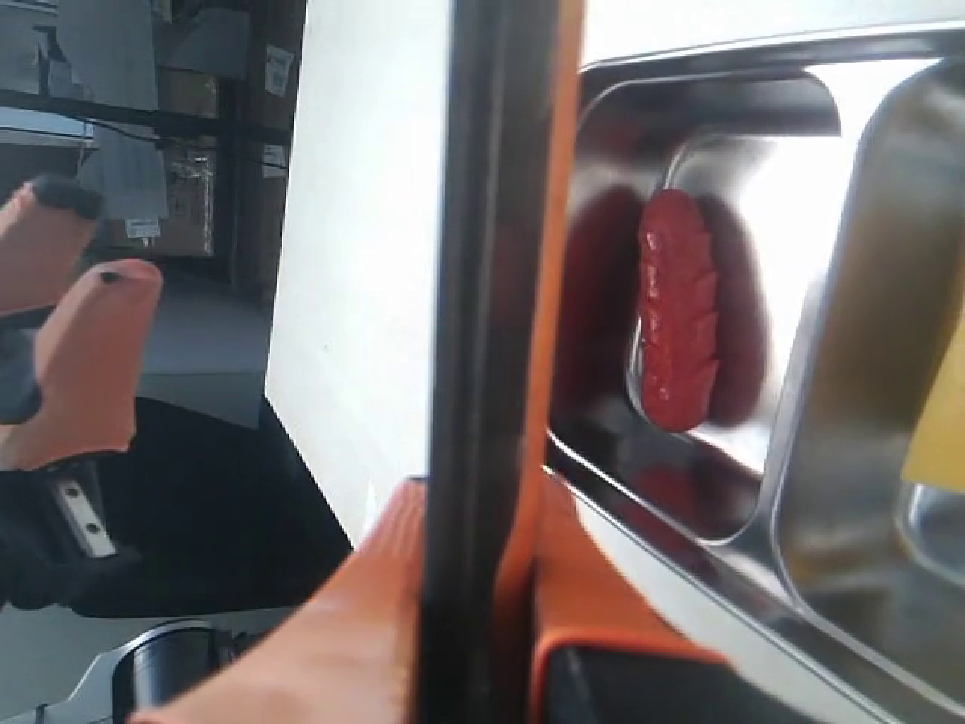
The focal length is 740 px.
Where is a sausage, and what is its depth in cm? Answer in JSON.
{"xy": [679, 275], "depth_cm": 28.2}
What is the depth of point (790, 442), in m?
0.188
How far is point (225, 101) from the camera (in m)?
1.871
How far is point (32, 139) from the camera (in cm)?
242.8
